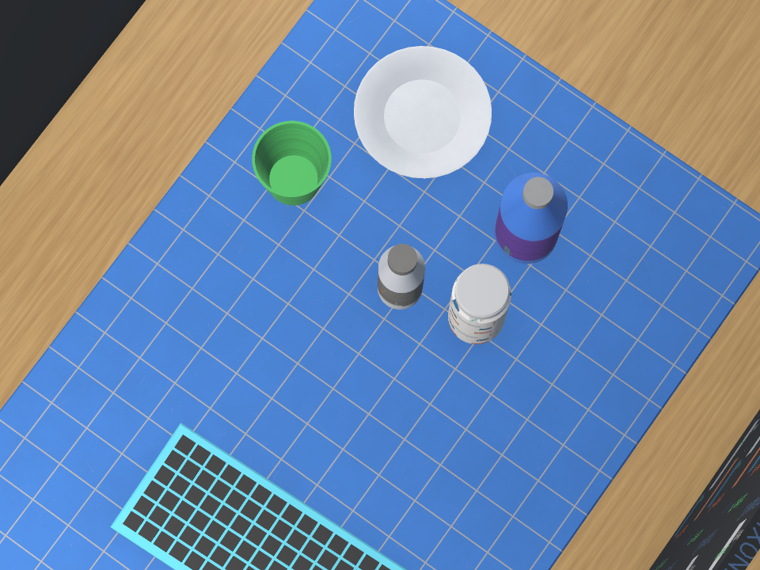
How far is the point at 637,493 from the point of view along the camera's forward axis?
10.201 ft

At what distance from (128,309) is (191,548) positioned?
266mm

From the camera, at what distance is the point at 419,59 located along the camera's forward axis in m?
2.516

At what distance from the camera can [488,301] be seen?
91.97 inches

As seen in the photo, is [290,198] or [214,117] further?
[214,117]

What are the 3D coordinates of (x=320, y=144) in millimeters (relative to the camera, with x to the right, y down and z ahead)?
(-63, -148, 2441)

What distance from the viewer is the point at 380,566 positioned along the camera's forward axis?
239.4 cm

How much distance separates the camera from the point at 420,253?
2.483 metres

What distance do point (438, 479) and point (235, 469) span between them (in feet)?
0.695

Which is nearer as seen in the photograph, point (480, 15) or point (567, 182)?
point (567, 182)

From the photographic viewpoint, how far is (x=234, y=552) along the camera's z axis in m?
2.396

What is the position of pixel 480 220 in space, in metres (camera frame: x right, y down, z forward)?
(0.107, -0.069, 2.492)

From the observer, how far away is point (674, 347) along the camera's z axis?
2.463 metres

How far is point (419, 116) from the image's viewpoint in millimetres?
2513

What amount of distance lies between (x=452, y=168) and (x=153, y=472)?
452 mm

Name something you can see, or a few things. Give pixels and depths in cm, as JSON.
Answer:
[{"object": "cup", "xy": [291, 161], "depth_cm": 250.0}, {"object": "plate", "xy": [423, 112], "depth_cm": 251.4}]

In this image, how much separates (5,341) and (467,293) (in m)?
1.006
